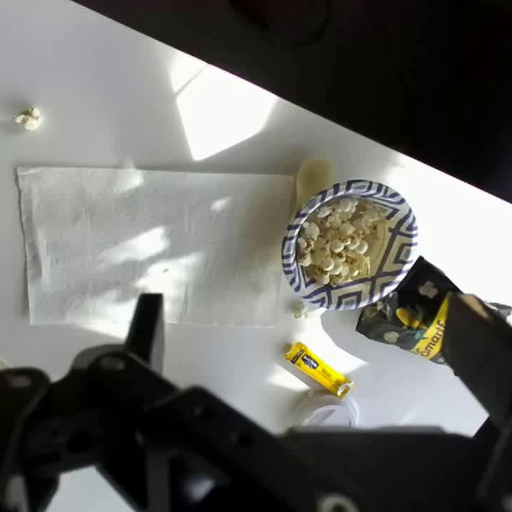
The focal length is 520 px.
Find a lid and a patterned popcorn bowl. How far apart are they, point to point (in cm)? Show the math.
Lid: pixel (328, 412), depth ≈ 68.7 cm
Patterned popcorn bowl: pixel (400, 244), depth ≈ 57.7 cm
Gap in the image plane ≈ 22.5 cm
Depth gap = 68.7 − 57.7 = 11.0 cm
Distance = √(gap in the image plane² + depth gap²) = √(22.5² + 11.0²) = 25.0 cm
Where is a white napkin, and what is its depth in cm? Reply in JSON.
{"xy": [158, 244], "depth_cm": 56.9}
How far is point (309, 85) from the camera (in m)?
1.156
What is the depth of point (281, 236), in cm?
58.0
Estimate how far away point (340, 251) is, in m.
0.579
